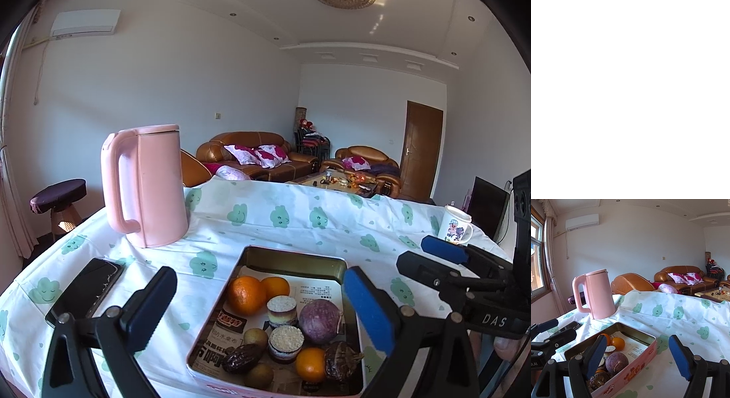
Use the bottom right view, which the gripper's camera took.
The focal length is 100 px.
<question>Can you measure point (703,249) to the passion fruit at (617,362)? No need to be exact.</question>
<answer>About 5.0 m apart.</answer>
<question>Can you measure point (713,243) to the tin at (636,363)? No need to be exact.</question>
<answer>About 5.0 m apart.</answer>
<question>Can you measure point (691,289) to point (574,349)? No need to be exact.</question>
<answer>About 2.5 m apart.</answer>
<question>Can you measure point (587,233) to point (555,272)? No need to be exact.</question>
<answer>About 1.1 m apart.</answer>
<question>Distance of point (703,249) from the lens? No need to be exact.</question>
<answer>Its depth is about 3.3 m.</answer>
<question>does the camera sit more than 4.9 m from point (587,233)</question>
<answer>no</answer>
